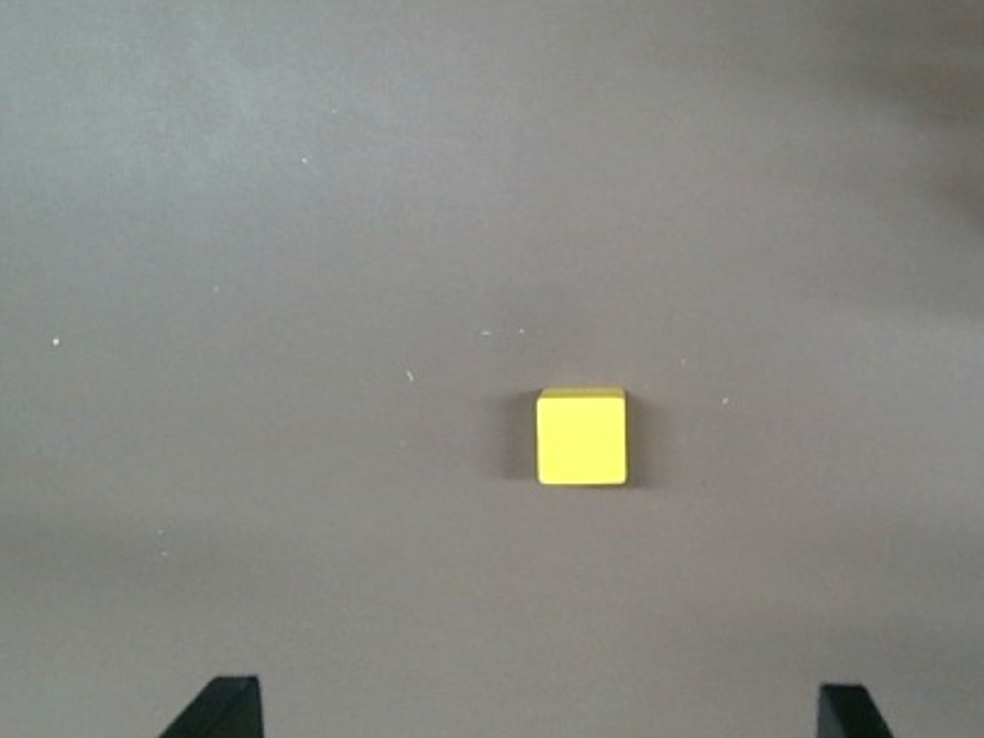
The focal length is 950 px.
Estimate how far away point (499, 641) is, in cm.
59.8
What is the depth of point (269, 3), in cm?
55.6
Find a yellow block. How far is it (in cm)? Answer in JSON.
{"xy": [582, 421], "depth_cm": 53.5}
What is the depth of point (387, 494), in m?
0.588
